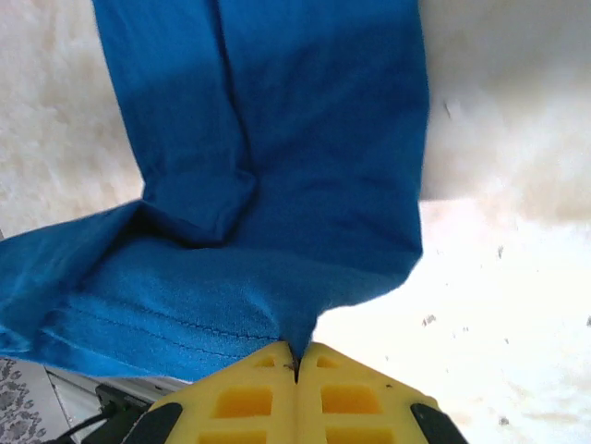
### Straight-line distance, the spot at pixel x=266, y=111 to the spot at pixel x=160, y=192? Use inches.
4in.

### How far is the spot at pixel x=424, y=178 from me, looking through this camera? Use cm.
18cm.

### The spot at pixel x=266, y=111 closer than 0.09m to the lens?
No.

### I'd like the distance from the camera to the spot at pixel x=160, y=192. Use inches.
11in.

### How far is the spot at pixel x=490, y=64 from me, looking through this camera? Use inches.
6in.

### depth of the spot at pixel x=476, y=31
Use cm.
15cm.

